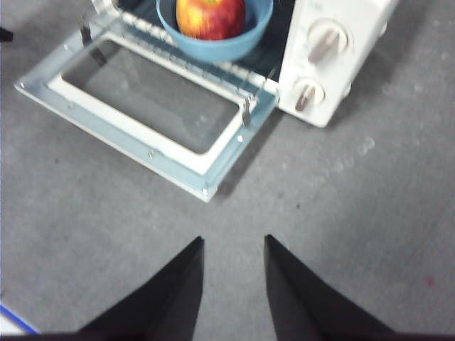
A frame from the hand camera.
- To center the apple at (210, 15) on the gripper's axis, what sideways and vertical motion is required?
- The alignment correction needed for the apple at (210, 15) in the gripper frame is 0.9 in to the left and 3.9 in up.
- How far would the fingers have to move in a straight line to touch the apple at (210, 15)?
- My estimate: 10.6 in.
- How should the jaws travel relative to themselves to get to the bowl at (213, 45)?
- 0.8 in to the left, 2.8 in up and 9.2 in forward, gripper frame.
